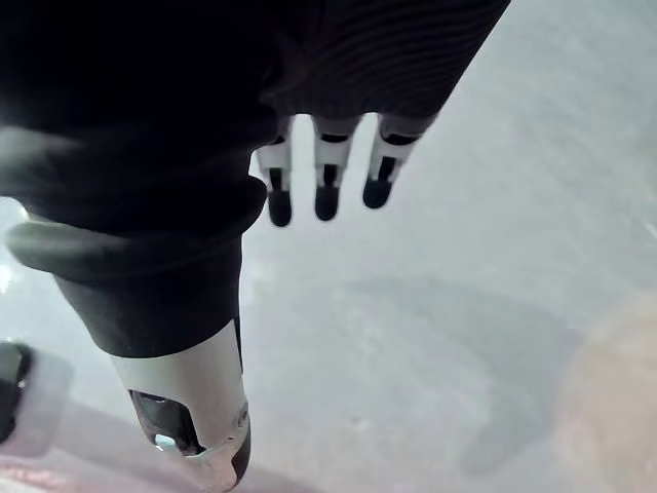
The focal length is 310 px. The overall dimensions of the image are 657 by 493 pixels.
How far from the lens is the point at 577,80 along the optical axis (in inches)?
13.50

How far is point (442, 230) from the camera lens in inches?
10.84

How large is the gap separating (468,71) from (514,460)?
367 mm

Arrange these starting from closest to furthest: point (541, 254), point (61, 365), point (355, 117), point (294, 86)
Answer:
point (294, 86)
point (355, 117)
point (61, 365)
point (541, 254)

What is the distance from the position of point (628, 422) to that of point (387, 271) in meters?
0.22

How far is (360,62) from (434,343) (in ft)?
0.74

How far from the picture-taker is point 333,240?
265 mm

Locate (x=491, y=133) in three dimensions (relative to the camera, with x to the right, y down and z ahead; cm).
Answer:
(17.1, -12.6, 31.2)

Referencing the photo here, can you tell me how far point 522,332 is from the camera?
0.823 ft

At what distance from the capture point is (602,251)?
279 millimetres

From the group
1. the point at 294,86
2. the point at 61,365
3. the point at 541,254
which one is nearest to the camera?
the point at 294,86

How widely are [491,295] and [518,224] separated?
0.250ft

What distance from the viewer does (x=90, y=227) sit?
0.05m

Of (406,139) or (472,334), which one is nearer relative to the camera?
(406,139)

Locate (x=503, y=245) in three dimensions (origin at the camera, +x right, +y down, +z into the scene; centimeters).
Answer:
(16.2, -1.1, 27.4)

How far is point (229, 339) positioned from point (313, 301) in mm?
175

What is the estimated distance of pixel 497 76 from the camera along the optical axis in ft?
1.10

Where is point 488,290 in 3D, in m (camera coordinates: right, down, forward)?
(0.140, 0.027, 0.260)

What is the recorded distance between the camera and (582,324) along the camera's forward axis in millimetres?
256

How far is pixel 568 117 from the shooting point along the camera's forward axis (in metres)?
0.33

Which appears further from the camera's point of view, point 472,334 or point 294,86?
point 472,334

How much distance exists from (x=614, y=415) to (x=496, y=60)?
1.182 feet

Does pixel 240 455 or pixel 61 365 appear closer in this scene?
pixel 240 455
